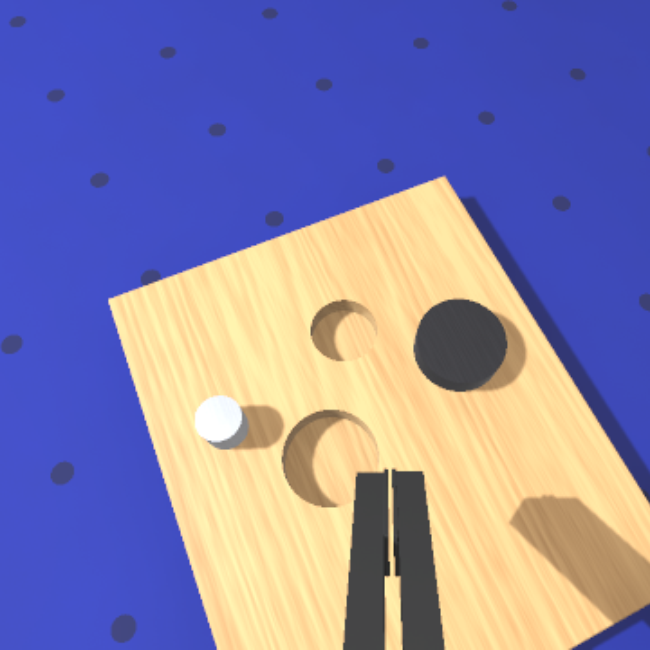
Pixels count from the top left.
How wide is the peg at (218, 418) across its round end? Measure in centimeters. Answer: 1.5cm
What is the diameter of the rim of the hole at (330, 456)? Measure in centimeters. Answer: 3.3cm
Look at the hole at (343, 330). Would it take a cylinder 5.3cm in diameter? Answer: nope
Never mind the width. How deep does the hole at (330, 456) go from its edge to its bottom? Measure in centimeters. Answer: 1.1cm
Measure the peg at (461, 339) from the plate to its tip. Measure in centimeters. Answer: 1.0cm
